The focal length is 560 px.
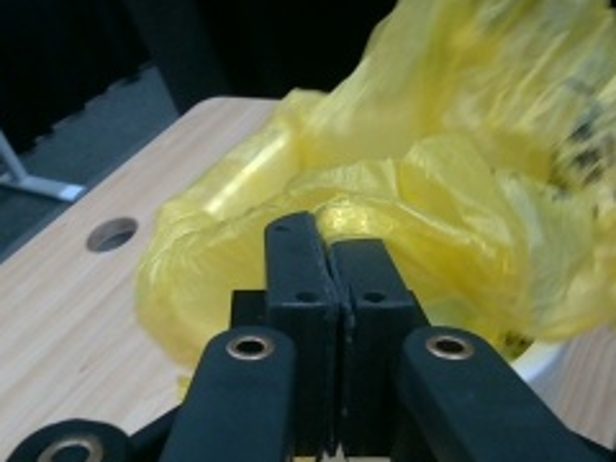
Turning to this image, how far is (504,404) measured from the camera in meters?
0.064

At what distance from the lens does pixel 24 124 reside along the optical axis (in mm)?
2198

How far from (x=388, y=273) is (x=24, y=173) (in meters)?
2.188

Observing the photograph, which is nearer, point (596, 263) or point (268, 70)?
point (596, 263)

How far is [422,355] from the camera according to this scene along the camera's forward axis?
0.242 ft

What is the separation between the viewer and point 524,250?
12.2 centimetres

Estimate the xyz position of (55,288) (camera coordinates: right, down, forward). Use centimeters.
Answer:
(-20.9, 4.8, 44.4)

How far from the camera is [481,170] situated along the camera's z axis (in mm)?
135

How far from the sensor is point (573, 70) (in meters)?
0.146

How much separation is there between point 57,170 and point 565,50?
2.182 m

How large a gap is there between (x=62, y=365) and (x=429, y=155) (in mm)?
331

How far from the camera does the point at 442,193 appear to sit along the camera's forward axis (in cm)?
12.7

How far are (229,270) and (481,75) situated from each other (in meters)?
0.085

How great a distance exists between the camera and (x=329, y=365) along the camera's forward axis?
85mm

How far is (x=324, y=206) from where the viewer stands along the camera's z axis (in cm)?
13.1

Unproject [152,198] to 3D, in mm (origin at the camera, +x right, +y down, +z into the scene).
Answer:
(-148, -30, 522)

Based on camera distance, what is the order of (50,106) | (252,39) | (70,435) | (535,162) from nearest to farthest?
1. (70,435)
2. (535,162)
3. (252,39)
4. (50,106)

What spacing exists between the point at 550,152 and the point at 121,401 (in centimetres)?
29.4

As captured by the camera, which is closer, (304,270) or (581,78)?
(304,270)

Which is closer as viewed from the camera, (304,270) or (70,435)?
(70,435)

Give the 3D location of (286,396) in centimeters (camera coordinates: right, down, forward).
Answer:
(-0.3, 2.0, 6.5)

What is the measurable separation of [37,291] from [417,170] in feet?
1.335

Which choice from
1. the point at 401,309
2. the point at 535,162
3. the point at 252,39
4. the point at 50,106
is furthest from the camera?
the point at 50,106
